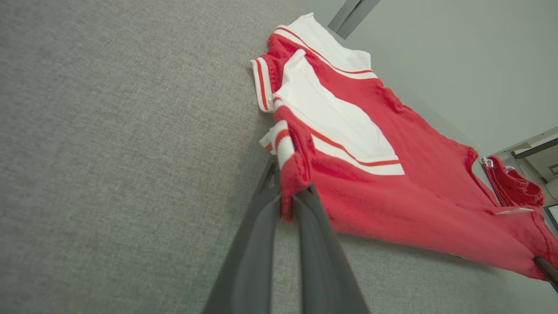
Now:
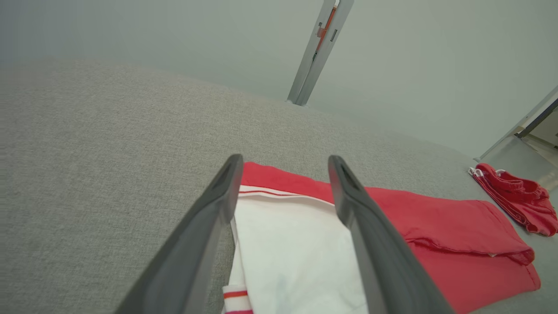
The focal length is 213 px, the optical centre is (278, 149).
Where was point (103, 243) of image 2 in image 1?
[128, 78]
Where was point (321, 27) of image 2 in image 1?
out of view
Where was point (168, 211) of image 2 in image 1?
[202, 74]
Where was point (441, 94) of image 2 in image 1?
[477, 82]
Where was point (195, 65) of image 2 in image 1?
out of view
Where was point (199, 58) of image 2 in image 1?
out of view
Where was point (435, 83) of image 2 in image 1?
[477, 67]
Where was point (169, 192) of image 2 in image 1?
[205, 57]
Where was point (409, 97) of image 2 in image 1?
[445, 75]
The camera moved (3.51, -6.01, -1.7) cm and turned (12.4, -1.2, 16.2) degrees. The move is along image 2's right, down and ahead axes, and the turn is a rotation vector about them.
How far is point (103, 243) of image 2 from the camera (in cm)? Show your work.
In image 1: (128, 78)
Lens distortion: too large to triangulate
Depth ≈ 15.7 cm
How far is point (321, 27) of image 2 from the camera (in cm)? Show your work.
In image 1: out of view, so can't triangulate
Depth ≈ 62.4 cm
